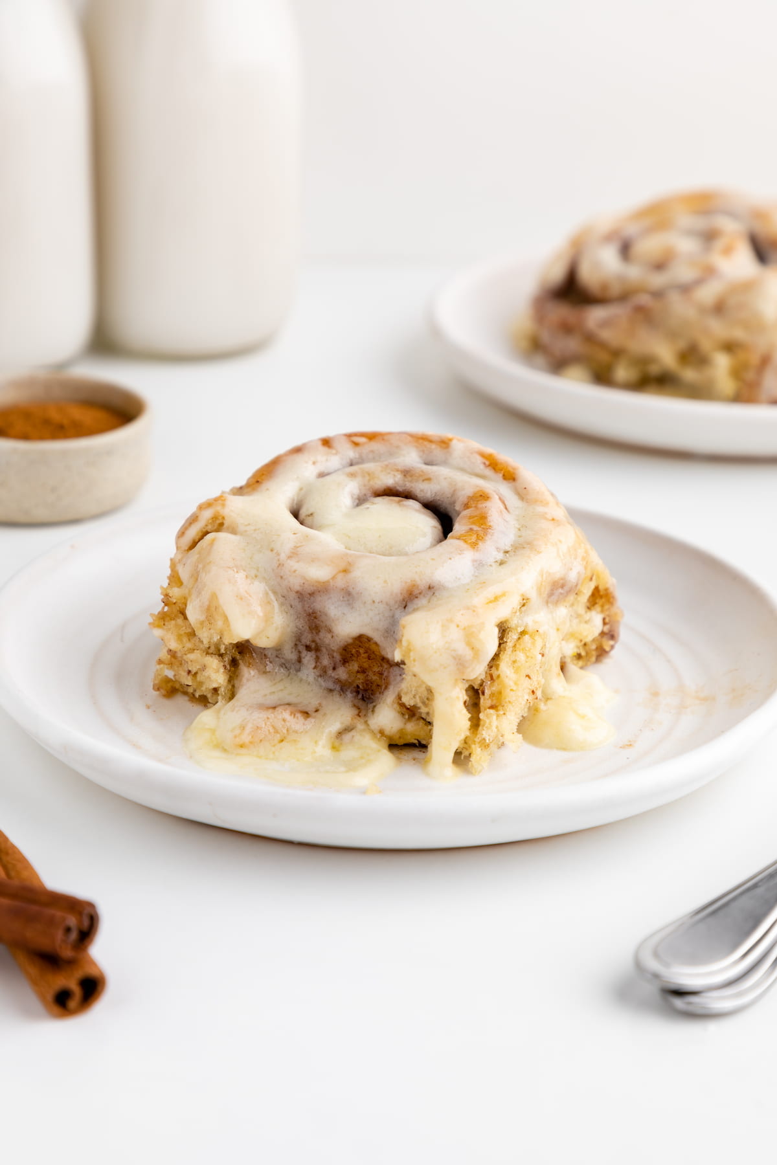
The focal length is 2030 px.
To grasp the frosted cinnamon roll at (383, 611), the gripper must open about 0.100 metres.
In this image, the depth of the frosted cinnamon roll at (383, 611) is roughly 0.430 metres.
